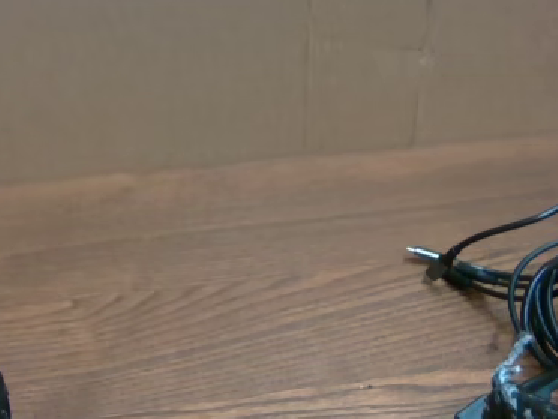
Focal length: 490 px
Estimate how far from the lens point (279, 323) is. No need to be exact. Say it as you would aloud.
thirty-six centimetres
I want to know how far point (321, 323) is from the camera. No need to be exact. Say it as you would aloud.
thirty-five centimetres
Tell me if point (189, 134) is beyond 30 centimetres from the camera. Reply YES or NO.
YES
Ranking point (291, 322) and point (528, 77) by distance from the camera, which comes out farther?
point (528, 77)
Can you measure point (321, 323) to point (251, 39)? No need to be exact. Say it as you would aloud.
thirty-five centimetres
